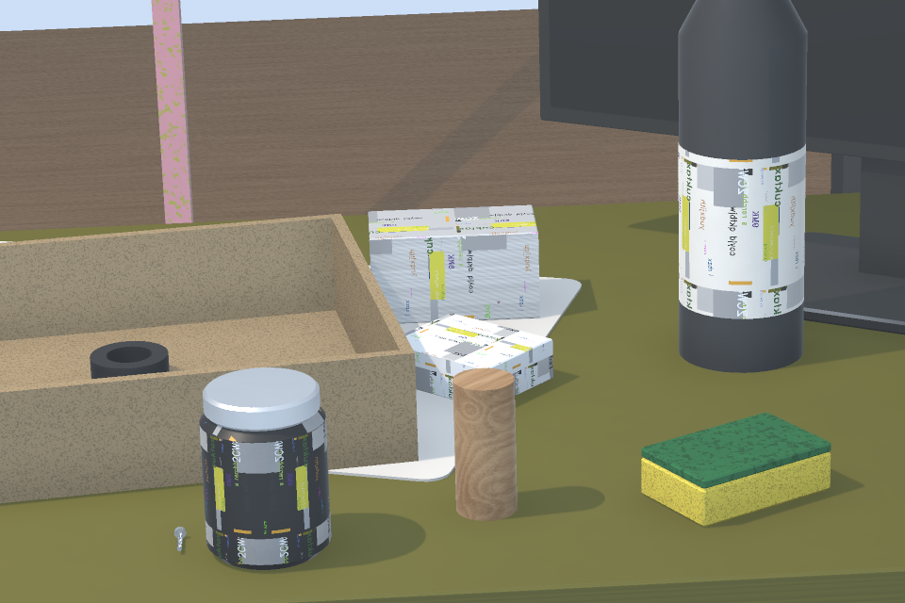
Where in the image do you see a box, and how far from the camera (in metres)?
[457, 262], 2.137 metres

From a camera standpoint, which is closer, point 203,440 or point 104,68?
point 203,440

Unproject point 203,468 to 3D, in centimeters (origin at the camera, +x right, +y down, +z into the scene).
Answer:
(-15.0, 10.0, 176.0)

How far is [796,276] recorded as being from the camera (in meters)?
2.040

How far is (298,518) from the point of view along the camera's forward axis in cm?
174.8

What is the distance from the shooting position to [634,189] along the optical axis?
207.88 inches

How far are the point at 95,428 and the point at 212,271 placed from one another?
0.311 m

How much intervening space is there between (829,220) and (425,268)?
1.283ft

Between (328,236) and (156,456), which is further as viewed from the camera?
(328,236)

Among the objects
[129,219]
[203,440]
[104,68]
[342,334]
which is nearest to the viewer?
[203,440]

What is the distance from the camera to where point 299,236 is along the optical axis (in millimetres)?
2150

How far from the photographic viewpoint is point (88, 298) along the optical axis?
2134mm

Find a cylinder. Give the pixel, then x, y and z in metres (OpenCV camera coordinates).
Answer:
(485, 444), at (0.020, 0.088, 1.801)

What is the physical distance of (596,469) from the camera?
189.0 centimetres

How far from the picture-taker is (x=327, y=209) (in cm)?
522.0

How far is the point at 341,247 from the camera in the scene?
6.925 feet

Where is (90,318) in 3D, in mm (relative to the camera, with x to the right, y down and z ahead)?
(-264, 13, 2140)

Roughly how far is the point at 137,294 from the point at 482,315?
252mm

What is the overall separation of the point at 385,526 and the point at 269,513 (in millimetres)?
101
